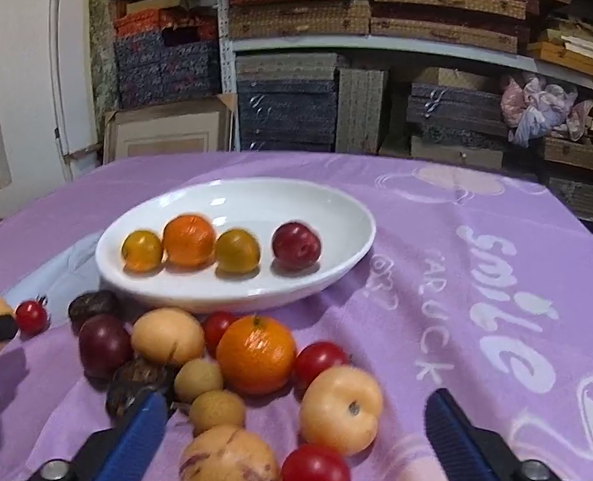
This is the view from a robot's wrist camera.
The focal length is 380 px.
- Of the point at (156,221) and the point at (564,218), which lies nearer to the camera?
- the point at (156,221)
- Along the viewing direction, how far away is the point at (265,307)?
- approx. 25.3 centimetres
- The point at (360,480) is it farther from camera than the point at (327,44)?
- no
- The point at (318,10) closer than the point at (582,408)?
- no
